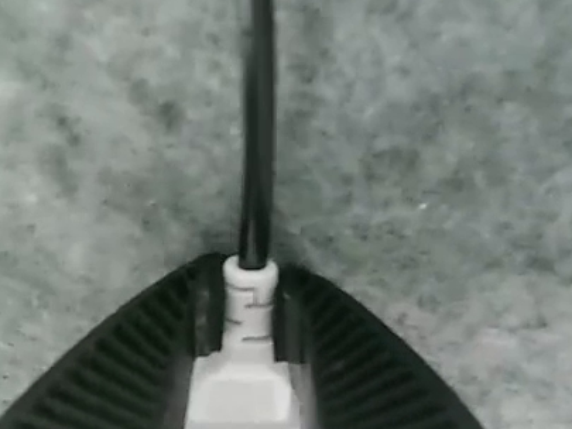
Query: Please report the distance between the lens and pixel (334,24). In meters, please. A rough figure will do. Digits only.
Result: 0.09
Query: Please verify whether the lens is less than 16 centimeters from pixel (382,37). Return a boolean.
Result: true
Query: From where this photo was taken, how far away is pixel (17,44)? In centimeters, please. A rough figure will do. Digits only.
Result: 10
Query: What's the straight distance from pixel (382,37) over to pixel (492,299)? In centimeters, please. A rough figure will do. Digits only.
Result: 5
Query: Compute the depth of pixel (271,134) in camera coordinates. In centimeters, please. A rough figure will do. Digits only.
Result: 10
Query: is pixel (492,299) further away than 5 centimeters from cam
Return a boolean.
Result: true
